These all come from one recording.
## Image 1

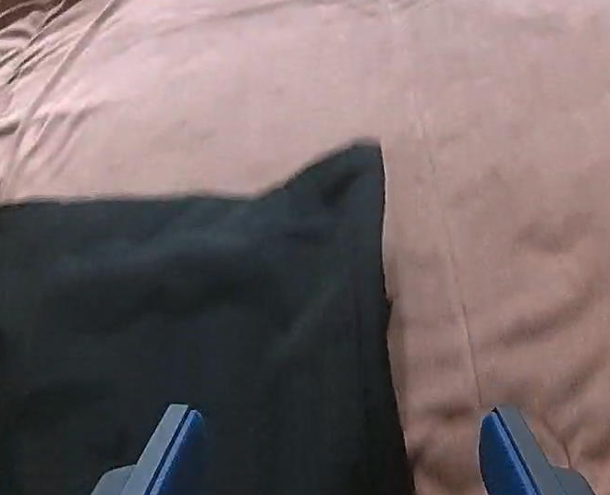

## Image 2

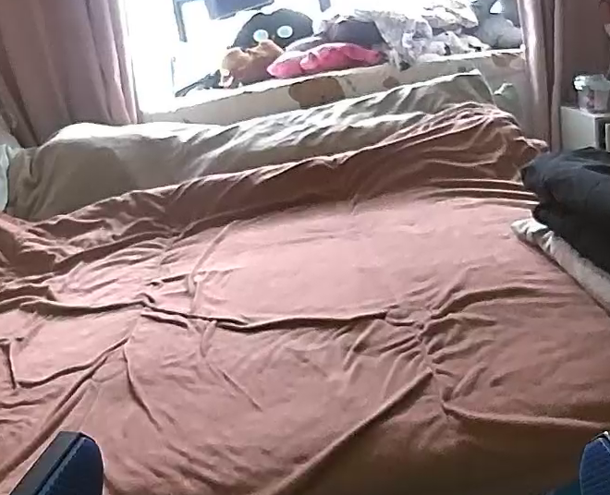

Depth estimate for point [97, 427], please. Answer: ~51.4cm.
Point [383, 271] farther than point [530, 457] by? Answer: ~31.4cm.
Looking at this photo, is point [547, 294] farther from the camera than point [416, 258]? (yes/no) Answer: No.
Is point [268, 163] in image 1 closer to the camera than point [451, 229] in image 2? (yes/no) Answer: Yes.
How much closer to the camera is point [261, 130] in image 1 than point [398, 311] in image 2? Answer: 28.9cm.
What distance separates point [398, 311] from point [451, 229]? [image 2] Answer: ~27.8cm.
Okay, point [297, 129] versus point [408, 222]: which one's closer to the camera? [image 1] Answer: Point [408, 222].
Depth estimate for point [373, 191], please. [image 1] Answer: ~28.7cm.
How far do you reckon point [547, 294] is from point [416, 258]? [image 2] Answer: ~19.9cm.
